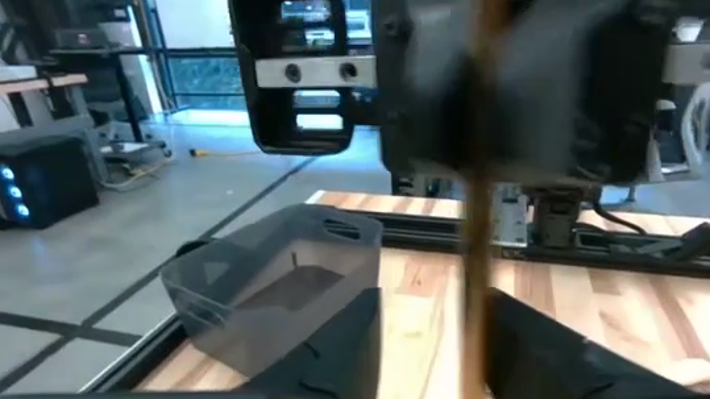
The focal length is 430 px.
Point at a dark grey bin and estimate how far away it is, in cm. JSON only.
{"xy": [260, 286], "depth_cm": 49.6}
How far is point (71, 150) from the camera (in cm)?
275.5
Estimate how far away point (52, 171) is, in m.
2.645
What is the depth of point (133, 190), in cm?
325.5
